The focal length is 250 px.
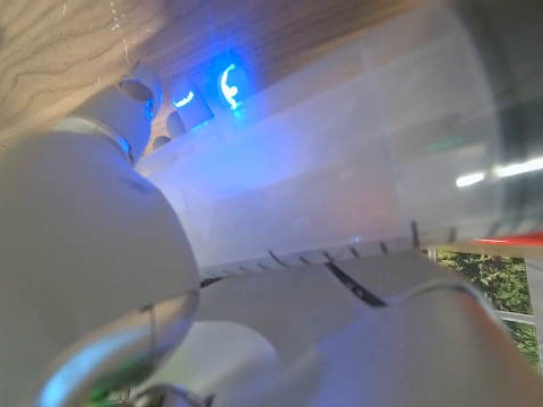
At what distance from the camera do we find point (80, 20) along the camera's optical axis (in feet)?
0.459

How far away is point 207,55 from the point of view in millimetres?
157

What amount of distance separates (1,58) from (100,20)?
4.79 inches

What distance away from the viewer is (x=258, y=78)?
6.70 inches

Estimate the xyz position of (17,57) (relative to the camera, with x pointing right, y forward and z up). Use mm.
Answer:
(-200, 173, 107)

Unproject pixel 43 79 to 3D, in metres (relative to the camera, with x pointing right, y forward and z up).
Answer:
(-0.198, 0.194, 0.100)

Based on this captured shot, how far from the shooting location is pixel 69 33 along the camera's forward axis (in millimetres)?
148

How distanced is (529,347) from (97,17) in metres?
0.629

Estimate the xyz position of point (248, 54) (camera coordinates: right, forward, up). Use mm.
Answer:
(-15, 154, 82)

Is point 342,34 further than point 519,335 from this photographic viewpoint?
No

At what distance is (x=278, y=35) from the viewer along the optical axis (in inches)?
5.53

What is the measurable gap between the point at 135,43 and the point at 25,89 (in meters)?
0.161

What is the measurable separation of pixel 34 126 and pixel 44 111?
0.202 feet

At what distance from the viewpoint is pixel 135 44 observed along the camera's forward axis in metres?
0.153

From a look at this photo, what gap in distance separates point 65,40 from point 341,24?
0.574 feet

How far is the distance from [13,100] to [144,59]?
0.644 feet

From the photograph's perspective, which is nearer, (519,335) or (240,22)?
(240,22)

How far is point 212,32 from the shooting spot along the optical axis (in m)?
0.141

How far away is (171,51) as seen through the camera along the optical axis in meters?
0.156

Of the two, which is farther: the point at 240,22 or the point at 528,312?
the point at 528,312

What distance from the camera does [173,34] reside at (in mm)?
144
